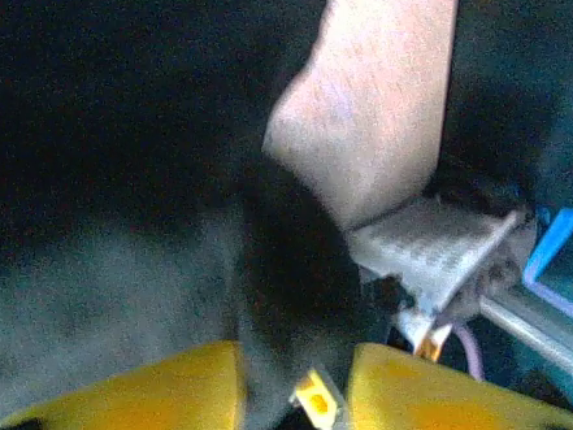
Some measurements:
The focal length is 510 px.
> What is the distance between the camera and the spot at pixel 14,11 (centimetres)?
13.2 cm
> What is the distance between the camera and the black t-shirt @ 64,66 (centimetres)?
14.6 cm
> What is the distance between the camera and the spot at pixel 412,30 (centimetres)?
33.5 cm
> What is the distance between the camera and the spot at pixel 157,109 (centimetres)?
17.2 cm
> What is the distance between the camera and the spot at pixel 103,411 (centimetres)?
7.1 cm
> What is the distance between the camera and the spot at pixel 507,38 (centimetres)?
36.5 cm
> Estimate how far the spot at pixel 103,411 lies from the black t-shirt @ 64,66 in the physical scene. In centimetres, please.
11.1 cm
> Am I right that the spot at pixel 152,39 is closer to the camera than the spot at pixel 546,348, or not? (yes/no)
Yes
